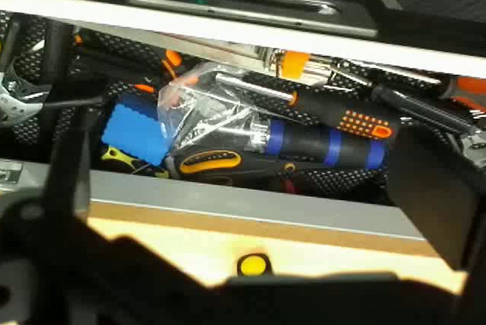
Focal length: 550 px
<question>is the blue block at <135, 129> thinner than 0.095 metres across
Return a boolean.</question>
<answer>true</answer>
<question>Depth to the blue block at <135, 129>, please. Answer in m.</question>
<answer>Approximately 0.551 metres.</answer>
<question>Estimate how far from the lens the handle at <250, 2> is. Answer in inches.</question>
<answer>The depth is 18.4 inches.</answer>
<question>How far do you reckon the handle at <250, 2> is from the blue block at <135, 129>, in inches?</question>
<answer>roughly 6.6 inches</answer>
